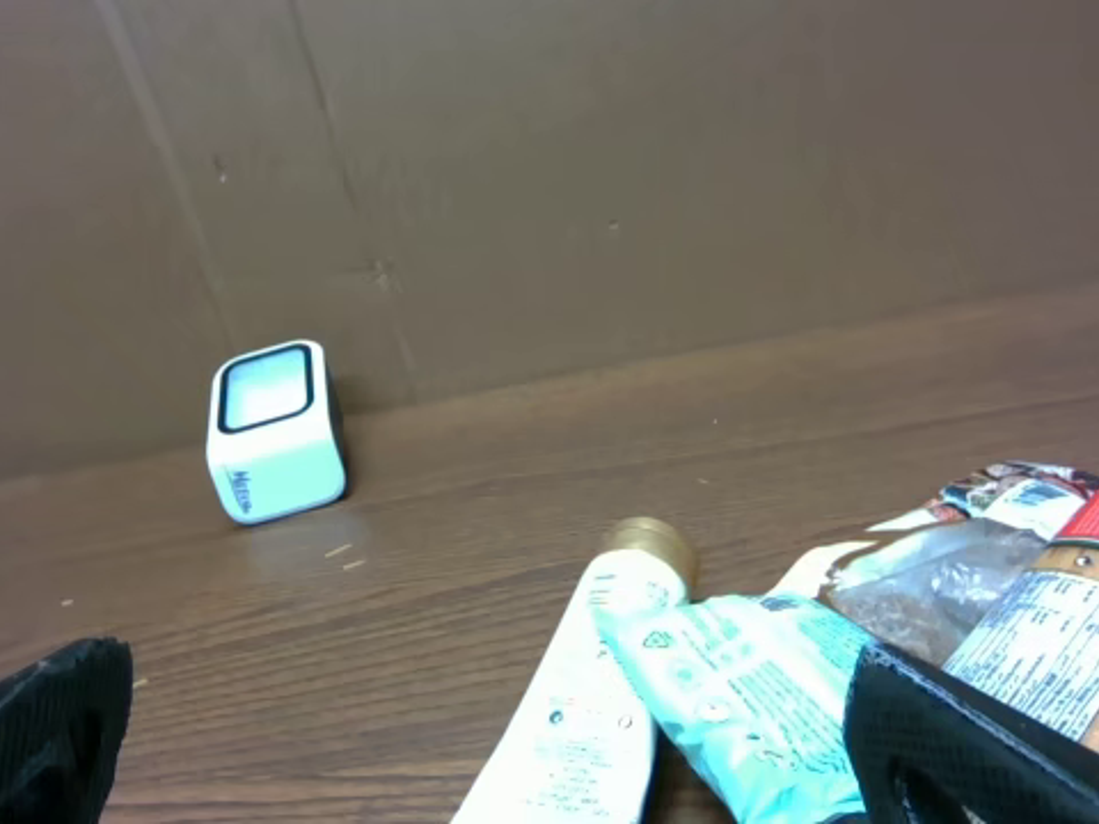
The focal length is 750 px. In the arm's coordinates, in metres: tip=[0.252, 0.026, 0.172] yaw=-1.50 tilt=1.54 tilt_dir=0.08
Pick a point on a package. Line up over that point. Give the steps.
Package: at (1093, 651)
Where the gripper would land: below the picture
Gap right in the picture: about 0.162 m
Gap up in the picture: about 0.104 m
Picture right, in the arm's axes = (cos(yaw), sin(yaw)) = (cos(-1.50), sin(-1.50)) = (0.071, -0.997)
Picture up, in the arm's axes = (-sin(yaw), cos(yaw)) = (0.997, 0.071)
Move = gap right * picture right + gap up * picture up = 0.162 * (0.071, -0.997) + 0.104 * (0.997, 0.071) = (0.115, -0.154) m
Goal = tip + move = (0.252, 0.026) + (0.115, -0.154) = (0.367, -0.128) m
Length of the move = sqrt(0.115^2 + (-0.154)^2) = 0.192 m
Lined up before moving (within 0.02 m)? 0.192 >= 0.02, so no
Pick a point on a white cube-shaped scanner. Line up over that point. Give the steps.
White cube-shaped scanner: at (273, 442)
Where the gripper would land: below the picture
Gap right in the picture: about -0.187 m
Gap up in the picture: about 0.381 m
Picture right, in the arm's axes = (cos(yaw), sin(yaw)) = (cos(-1.50), sin(-1.50)) = (0.071, -0.997)
Picture up, in the arm's axes = (-sin(yaw), cos(yaw)) = (0.997, 0.071)
Move = gap right * picture right + gap up * picture up = -0.187 * (0.071, -0.997) + 0.381 * (0.997, 0.071) = (0.367, 0.213) m
Goal = tip + move = (0.252, 0.026) + (0.367, 0.213) = (0.619, 0.239) m
Length of the move = sqrt(0.367^2 + 0.213^2) = 0.424 m
Lined up before moving (within 0.02 m)? 0.424 >= 0.02, so no
